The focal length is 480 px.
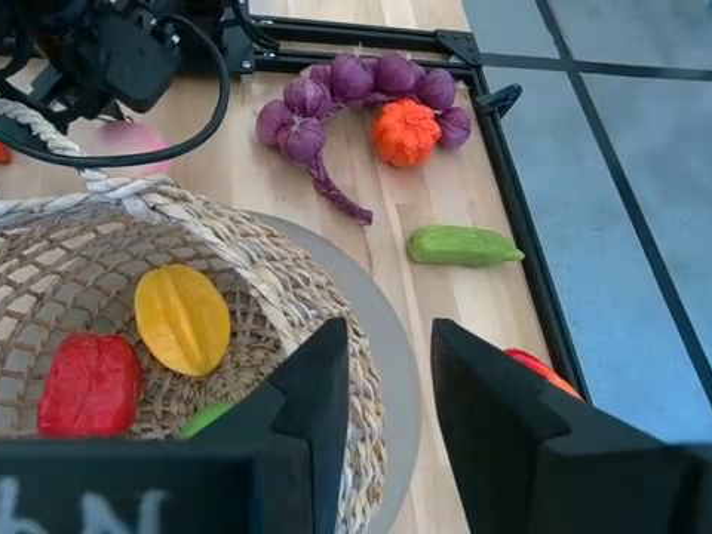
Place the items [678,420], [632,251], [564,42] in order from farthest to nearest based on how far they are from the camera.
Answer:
1. [564,42]
2. [632,251]
3. [678,420]

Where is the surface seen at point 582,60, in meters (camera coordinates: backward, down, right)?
(-2.208, -0.941, 1.024)

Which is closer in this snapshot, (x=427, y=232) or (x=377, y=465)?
(x=377, y=465)

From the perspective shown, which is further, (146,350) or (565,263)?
(565,263)

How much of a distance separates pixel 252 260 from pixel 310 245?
10.39 inches

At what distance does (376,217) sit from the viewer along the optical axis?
21.85 inches

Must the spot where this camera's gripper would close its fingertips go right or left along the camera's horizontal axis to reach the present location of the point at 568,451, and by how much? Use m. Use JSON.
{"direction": "right", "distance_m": 0.019}

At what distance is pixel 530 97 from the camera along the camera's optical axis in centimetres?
200.8

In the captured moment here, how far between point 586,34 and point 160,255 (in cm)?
251.2

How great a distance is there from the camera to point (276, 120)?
0.514 meters

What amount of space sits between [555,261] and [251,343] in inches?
58.40

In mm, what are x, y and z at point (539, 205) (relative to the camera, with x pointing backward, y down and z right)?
(-1776, -225, 664)

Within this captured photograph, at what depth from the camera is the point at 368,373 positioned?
31.4cm

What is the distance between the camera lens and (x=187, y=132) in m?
0.529

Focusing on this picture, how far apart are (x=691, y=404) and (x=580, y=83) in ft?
4.481

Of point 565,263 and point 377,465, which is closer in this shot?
point 377,465

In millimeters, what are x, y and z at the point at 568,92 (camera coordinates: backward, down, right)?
(-2089, -750, 911)

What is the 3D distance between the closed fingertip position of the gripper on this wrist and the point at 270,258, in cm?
17.5

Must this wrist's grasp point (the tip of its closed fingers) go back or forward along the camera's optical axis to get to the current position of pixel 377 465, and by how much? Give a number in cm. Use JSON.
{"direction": "forward", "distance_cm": 18.0}

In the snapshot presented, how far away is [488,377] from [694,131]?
2.679m

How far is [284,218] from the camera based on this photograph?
1.702 ft

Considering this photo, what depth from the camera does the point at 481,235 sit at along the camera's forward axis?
545mm

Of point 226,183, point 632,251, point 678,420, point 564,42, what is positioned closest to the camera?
point 226,183

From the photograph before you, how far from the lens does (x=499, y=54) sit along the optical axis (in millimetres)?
2070

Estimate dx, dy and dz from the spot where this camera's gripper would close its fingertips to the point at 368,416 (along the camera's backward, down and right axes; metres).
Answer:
(-0.184, 0.073, 0.002)

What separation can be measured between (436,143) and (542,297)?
231 millimetres

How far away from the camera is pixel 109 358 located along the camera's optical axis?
1.152 ft
